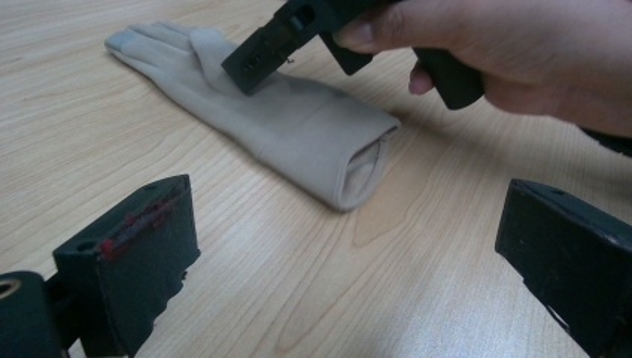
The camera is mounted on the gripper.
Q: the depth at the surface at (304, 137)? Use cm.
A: 18.9
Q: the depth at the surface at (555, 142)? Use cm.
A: 23.6
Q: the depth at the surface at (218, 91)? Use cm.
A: 21.8
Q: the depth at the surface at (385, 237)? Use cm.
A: 16.2
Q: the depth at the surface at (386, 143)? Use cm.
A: 21.0
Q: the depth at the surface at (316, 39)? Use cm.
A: 31.5
